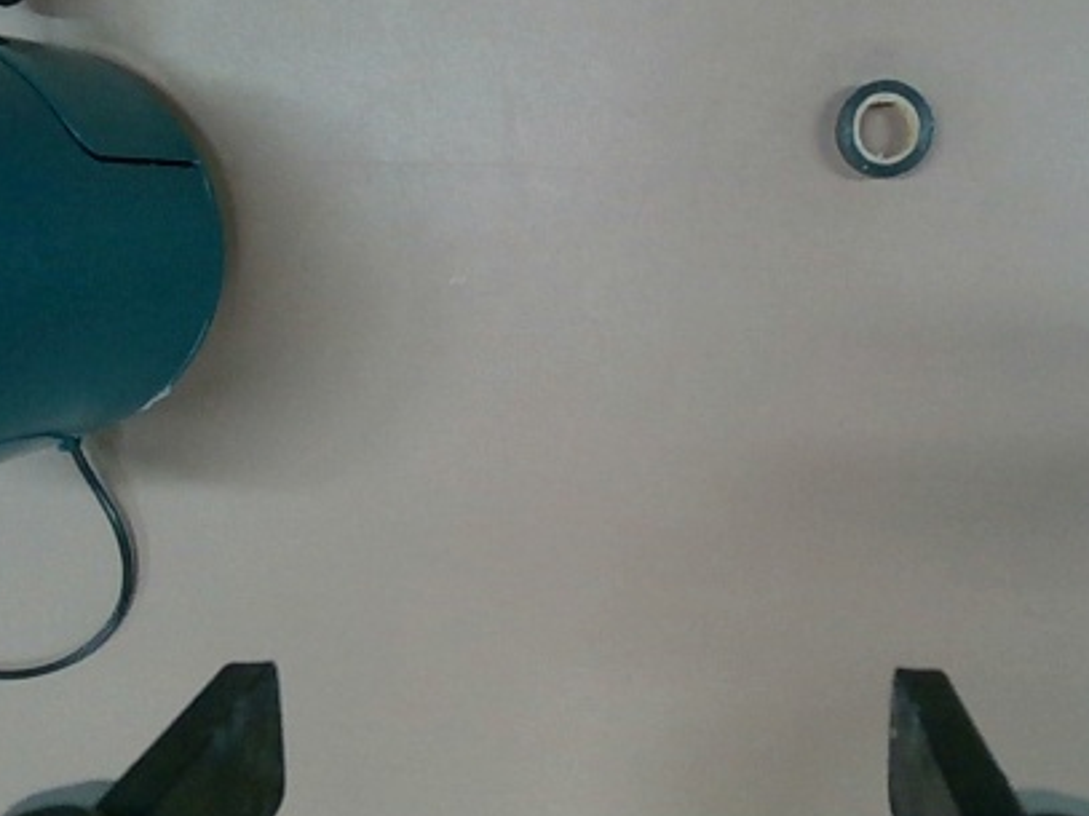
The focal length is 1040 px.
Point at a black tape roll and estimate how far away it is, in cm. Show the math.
Position in the image: (884, 92)
Edges: (849, 164), (919, 94)
Apparent size = sqrt((919 - 849)**2 + (164 - 94)**2) = 99 px
Physical size ~ 5.3 cm
Depth = focal length * physical size / apparent size = 1040 * 5.3 / 99 = 55.7 cm
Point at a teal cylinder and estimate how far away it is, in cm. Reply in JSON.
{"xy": [9, 258], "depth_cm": 41.2}
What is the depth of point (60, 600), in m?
0.638
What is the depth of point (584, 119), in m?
0.587
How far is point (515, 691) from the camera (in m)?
0.631
